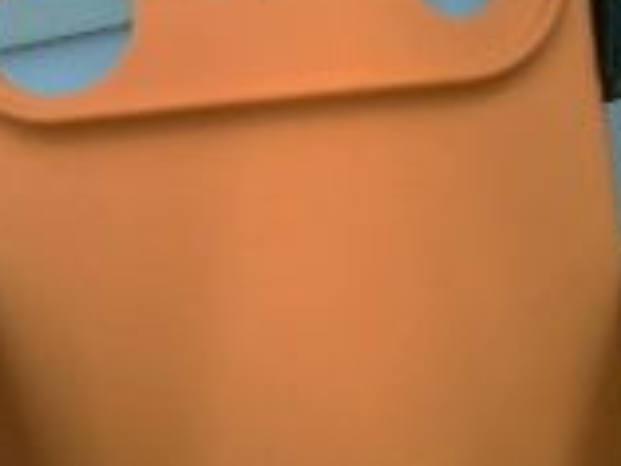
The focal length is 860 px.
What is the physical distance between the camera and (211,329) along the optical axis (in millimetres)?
93

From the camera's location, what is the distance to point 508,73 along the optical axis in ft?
0.293

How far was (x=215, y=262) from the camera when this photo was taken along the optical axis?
9.4 centimetres

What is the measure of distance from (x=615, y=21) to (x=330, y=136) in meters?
0.030

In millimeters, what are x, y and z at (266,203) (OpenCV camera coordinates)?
(-5, -3, 95)

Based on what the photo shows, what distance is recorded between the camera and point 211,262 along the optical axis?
9.4cm

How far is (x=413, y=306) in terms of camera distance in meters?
0.095

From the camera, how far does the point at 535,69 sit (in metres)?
0.090

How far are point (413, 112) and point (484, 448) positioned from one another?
3.4 cm

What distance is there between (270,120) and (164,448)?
0.037m

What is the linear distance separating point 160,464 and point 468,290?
0.036m

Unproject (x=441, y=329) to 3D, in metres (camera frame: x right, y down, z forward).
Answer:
(0.013, 0.010, 0.092)

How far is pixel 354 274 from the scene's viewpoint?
0.311ft

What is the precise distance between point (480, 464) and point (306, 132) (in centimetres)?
3.9

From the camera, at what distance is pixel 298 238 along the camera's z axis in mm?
95

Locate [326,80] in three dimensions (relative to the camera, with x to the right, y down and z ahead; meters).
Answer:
(0.001, -0.017, 0.095)

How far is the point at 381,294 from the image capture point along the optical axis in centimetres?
9.5
